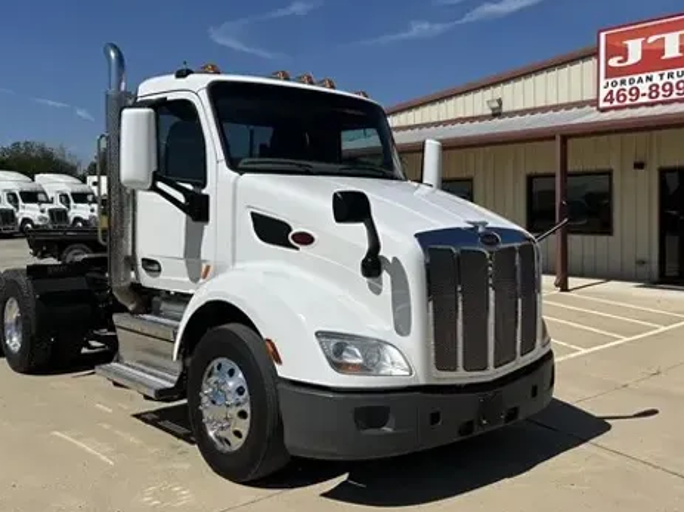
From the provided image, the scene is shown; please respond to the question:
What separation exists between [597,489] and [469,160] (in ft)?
46.2

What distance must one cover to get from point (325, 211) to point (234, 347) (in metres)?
0.93

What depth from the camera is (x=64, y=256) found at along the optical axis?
8.65 meters

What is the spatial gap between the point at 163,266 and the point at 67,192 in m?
33.3

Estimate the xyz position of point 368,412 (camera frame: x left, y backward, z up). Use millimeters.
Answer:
(-136, -3673, -785)

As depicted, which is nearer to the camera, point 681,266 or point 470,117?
point 681,266

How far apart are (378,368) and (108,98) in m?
3.25

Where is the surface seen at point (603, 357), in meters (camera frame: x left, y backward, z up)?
(-2.80, -7.69, -1.09)

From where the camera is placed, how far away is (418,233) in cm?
386

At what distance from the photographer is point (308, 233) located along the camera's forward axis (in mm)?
4124

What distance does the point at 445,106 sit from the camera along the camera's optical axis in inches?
760

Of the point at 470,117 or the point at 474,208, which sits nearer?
the point at 474,208

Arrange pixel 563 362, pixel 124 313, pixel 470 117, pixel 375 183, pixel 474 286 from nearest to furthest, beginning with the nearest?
1. pixel 474 286
2. pixel 375 183
3. pixel 124 313
4. pixel 563 362
5. pixel 470 117

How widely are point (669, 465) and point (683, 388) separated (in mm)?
2128

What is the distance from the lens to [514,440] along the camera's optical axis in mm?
5040

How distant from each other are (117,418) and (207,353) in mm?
1696

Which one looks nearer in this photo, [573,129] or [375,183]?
[375,183]

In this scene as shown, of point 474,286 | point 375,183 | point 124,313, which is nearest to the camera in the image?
point 474,286

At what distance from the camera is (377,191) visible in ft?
15.0

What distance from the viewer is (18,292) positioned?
23.3 ft

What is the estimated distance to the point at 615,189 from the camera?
14.5 meters

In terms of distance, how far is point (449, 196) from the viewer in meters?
4.90

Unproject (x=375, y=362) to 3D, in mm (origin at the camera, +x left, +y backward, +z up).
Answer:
(-176, -3735, -544)
